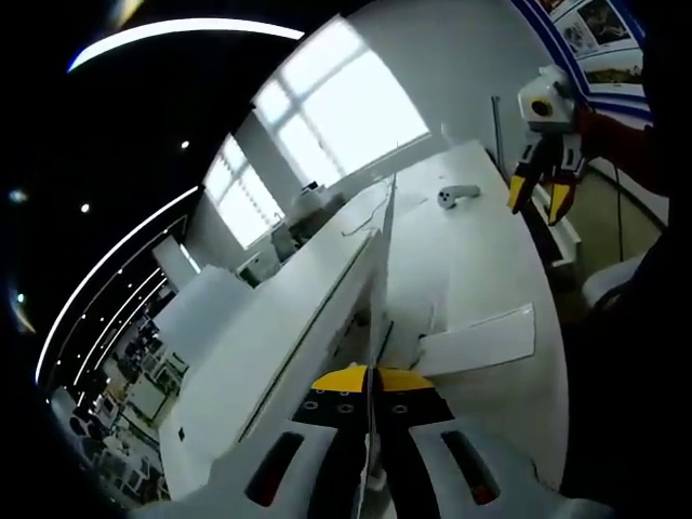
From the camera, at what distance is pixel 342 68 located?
1.791 metres

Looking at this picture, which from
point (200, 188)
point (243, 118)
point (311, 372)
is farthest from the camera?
point (200, 188)

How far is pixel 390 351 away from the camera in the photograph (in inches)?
11.61

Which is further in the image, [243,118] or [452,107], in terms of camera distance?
[243,118]

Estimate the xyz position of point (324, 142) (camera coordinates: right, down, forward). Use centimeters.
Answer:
(-48.9, -141.7, 241.9)

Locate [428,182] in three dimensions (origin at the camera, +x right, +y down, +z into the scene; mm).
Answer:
(294, -373, 1002)

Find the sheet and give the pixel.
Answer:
[381,281]

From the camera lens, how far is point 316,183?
2.522 m

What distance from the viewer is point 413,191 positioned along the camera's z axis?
0.999 metres

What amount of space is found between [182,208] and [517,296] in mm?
5938

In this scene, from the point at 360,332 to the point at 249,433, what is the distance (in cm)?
25.9

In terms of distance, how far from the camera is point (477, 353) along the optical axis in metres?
0.191

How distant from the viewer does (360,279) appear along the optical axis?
0.922ft

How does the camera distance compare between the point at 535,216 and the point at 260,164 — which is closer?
the point at 535,216

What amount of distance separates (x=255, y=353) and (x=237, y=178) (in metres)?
3.946

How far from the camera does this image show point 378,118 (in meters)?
2.057

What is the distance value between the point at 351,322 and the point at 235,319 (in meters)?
0.227

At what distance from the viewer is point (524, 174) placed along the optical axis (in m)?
0.212
